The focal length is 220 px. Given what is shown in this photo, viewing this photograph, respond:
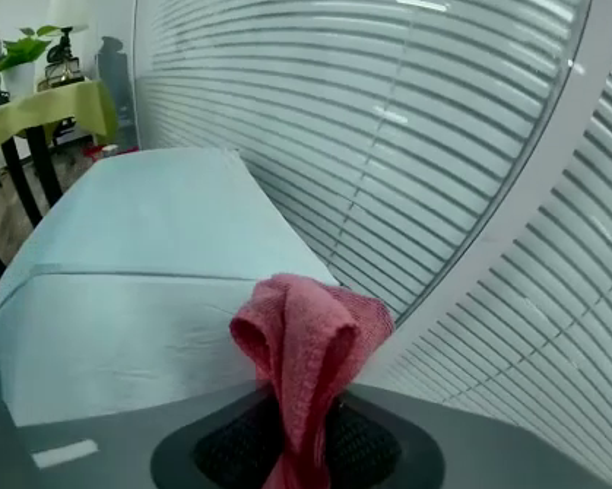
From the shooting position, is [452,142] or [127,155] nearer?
[452,142]

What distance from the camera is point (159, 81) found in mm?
544

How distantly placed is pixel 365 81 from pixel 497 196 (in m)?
0.211

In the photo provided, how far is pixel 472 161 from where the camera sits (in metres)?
0.211

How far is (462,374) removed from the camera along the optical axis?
302 mm

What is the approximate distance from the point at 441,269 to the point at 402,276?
60 millimetres

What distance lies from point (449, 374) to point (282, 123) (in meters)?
0.531

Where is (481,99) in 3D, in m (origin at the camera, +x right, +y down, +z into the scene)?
(0.186, -0.158, 0.179)

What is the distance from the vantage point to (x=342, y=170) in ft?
1.051

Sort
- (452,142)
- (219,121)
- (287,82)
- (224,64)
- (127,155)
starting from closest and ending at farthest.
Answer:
(452,142) → (127,155) → (287,82) → (224,64) → (219,121)

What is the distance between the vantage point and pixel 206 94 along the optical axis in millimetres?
438

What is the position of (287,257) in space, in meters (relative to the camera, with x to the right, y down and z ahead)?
(-0.018, 0.012, 0.202)

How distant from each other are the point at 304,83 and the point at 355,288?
34.4 centimetres

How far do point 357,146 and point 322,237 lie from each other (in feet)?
0.535

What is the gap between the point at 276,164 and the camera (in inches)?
15.49

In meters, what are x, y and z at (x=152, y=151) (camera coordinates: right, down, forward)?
(-0.225, -0.142, 0.277)

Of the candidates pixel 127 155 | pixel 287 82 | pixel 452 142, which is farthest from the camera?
pixel 287 82

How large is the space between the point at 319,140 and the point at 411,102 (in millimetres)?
143

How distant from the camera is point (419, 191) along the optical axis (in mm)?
263

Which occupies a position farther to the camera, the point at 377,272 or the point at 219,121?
the point at 219,121

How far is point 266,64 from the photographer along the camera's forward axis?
32.1cm

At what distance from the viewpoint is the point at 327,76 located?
27.4 cm

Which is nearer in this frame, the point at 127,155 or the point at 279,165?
the point at 127,155
